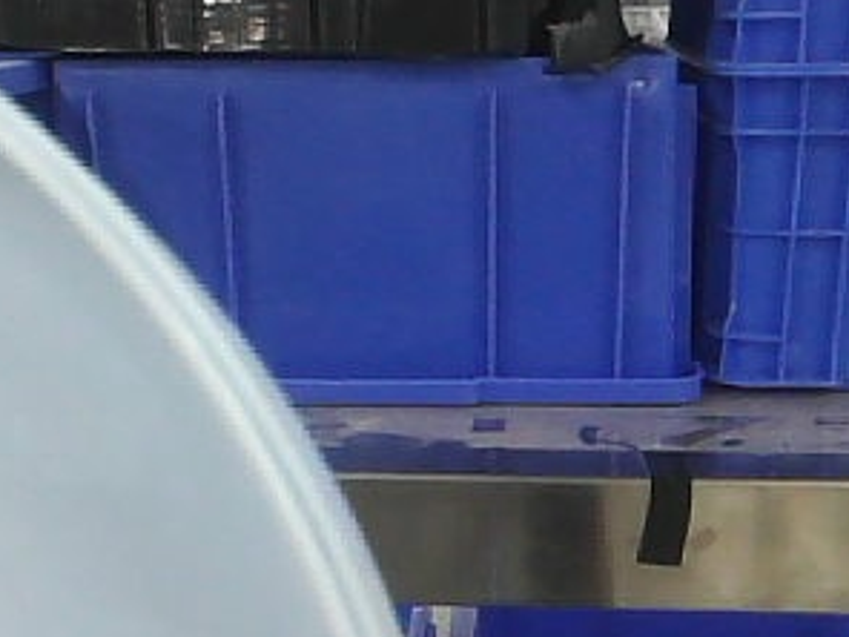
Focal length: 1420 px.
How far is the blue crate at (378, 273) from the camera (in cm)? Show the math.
Actual size ≈ 17.3 cm
Edge pixels: (376, 64), (380, 400)
Apparent size = √((380 - 376)² + (400 - 64)²) = 336 px
Distance = focal length × actual size / apparent size = 1420 × 17.3 / 336 = 73.1 cm
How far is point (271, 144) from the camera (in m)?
0.745
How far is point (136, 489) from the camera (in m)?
0.133
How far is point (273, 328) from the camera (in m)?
0.774
